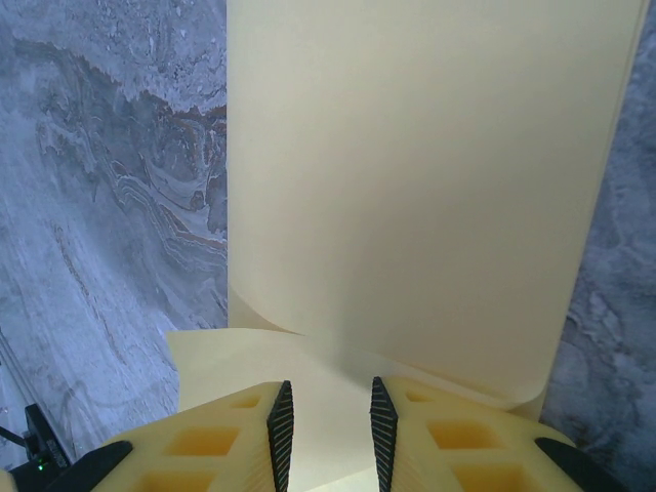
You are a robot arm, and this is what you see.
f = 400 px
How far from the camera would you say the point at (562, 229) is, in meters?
0.064
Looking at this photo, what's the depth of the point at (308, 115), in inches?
3.8
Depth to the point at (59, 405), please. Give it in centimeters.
35.9
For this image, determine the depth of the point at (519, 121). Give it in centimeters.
6.6
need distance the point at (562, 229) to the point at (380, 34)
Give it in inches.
2.0
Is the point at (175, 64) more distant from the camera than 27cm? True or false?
False.
